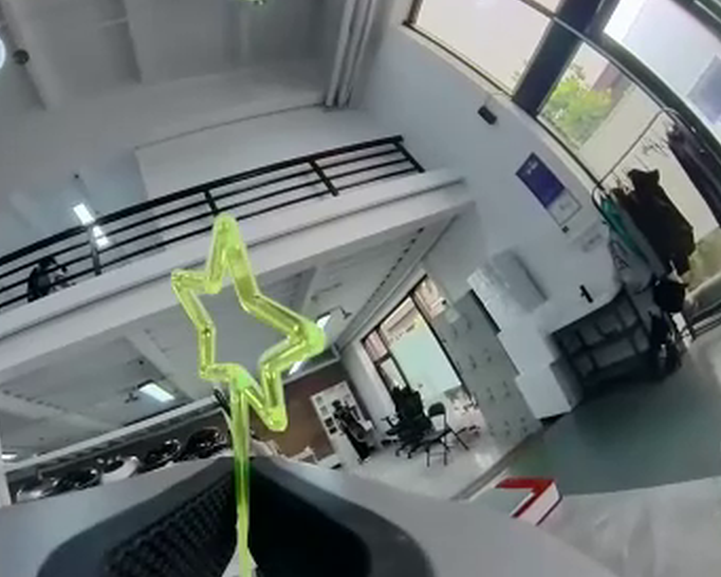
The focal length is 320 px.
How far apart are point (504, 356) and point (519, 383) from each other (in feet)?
1.069

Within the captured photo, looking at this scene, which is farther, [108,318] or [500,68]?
[500,68]

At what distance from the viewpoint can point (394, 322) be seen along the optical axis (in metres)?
6.259

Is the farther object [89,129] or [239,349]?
[239,349]

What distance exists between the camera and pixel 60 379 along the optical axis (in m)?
2.562

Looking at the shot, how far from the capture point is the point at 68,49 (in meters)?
2.370

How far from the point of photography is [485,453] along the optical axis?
3.842 metres

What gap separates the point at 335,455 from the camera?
5.435 metres

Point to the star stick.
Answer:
[239, 406]

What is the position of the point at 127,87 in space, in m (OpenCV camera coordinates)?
(-3.070, -3.035, 3.344)

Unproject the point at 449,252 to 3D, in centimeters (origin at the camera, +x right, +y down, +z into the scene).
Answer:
(114.1, -45.4, 428.8)

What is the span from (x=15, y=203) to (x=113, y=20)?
3.219 m

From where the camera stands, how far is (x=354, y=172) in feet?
12.046

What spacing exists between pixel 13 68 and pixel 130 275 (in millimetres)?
3708

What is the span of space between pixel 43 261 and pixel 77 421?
10.555ft

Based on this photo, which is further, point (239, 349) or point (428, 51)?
point (239, 349)

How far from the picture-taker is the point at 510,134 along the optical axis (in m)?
3.054

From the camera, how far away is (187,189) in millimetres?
2856
